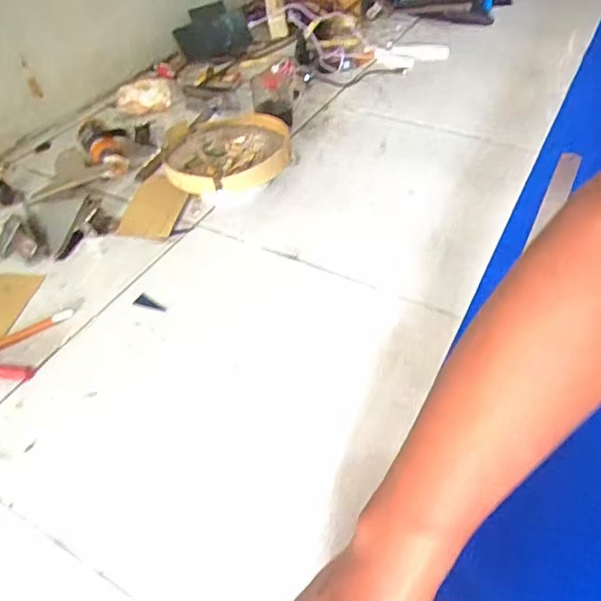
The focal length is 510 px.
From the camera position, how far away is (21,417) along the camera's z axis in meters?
0.505

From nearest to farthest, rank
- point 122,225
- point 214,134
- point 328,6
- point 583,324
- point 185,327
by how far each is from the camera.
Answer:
point 583,324 < point 185,327 < point 122,225 < point 214,134 < point 328,6

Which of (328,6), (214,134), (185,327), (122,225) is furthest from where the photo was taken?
(328,6)

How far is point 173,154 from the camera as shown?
74.7 cm

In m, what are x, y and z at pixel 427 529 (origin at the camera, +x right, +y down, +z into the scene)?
(0.070, 0.125, 0.280)

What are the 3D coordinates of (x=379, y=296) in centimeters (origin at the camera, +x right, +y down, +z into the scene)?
(9.4, -0.4, 61.2)

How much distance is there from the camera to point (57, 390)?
52.1cm

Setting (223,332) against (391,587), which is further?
(223,332)

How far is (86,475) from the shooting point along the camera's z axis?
467mm

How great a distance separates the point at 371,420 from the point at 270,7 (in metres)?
1.000

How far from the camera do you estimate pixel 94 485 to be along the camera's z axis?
0.462 meters

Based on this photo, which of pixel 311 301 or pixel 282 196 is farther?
pixel 282 196

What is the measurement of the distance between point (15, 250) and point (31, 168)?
24.1cm

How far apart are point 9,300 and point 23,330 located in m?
0.055

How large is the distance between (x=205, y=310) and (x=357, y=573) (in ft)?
1.232

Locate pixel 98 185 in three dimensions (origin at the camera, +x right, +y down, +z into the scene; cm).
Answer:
(-30.3, -17.2, 76.5)

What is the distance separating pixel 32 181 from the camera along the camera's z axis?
0.813m

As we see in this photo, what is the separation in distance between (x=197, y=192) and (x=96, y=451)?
1.178ft

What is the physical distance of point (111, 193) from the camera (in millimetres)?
772

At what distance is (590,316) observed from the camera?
0.256 m

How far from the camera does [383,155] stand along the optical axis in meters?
0.830

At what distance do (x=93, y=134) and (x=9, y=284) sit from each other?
29.1 centimetres

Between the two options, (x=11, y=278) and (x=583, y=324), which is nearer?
(x=583, y=324)
